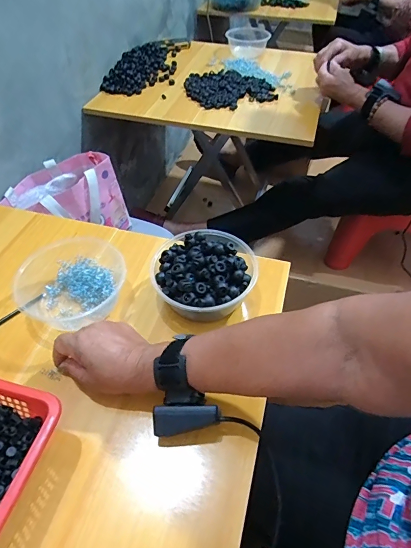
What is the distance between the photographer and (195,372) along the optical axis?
359mm

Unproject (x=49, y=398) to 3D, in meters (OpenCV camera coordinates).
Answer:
(-0.151, 0.121, 0.350)

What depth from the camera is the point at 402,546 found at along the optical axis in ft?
0.900

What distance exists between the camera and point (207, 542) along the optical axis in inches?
13.41

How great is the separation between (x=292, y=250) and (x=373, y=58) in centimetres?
64.4

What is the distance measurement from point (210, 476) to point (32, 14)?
874 mm

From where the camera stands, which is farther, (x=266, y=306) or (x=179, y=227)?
(x=179, y=227)

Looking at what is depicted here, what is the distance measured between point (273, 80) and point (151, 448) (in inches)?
38.89

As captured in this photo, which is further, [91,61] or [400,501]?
[91,61]

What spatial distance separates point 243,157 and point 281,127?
0.578 metres

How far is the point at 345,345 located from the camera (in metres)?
0.292

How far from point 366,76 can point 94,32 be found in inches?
28.52

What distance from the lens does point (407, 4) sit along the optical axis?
1282 millimetres

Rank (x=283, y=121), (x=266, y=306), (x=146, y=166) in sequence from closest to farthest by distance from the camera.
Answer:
(x=266, y=306) → (x=283, y=121) → (x=146, y=166)

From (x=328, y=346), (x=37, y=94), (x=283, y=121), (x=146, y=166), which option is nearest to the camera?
(x=328, y=346)

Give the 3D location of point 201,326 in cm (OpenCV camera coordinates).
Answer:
(-0.5, 7.1, 49.3)

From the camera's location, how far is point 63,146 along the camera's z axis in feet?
2.951

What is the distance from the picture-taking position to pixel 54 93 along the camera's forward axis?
2.749 feet

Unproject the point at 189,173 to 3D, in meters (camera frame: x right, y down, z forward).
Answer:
(-0.064, -0.400, 1.442)

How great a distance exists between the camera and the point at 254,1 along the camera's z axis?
1457mm

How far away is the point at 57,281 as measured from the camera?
52.6cm

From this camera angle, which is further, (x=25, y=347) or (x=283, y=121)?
(x=283, y=121)

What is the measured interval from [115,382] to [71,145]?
0.742 metres
